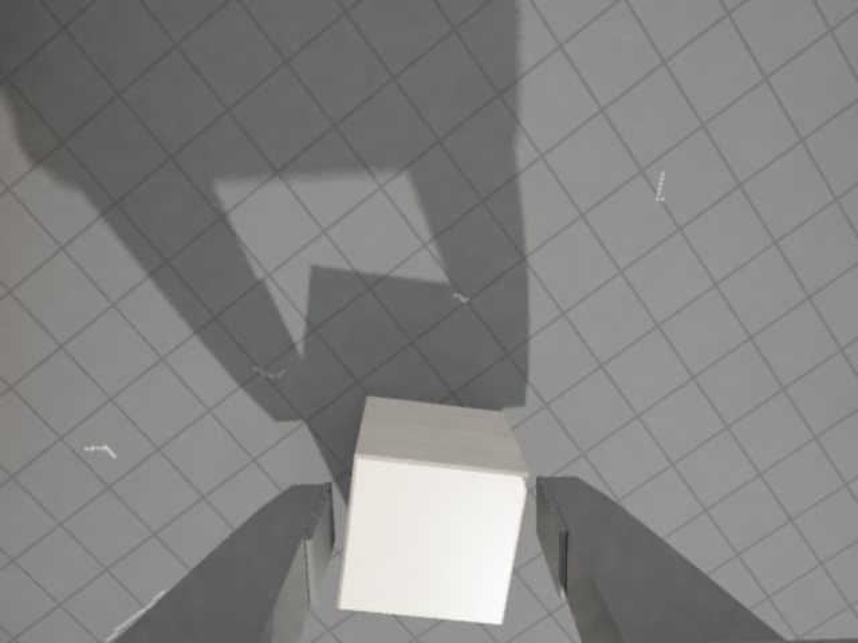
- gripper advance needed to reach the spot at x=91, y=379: 1.6cm.
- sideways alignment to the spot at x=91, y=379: Left by 7.6cm.
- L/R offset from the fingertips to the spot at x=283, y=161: Left by 3.1cm.
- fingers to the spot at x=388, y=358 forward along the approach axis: 1.8cm.
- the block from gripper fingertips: 1.4cm.
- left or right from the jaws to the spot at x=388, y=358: Left.
